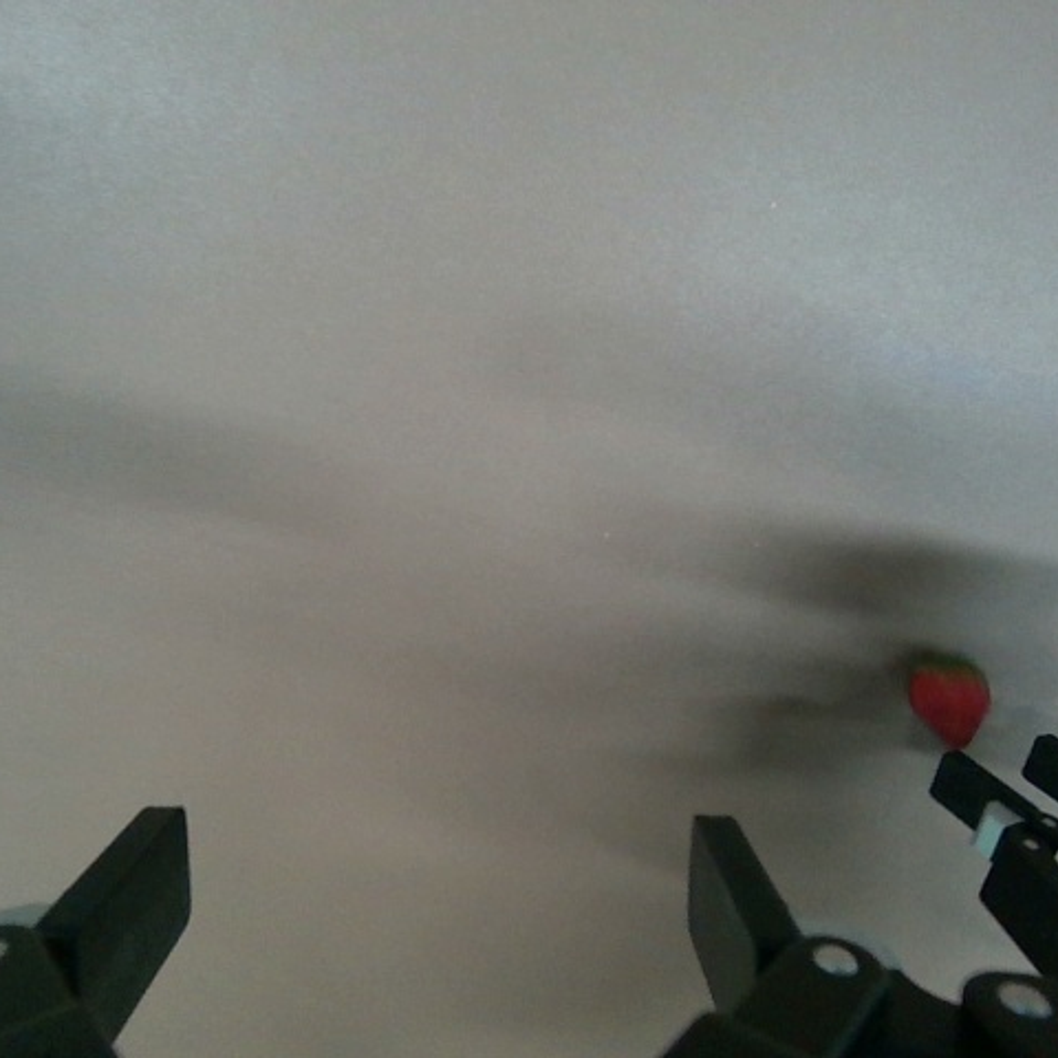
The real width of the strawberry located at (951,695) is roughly 4 cm.
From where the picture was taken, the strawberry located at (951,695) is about 36 cm away.
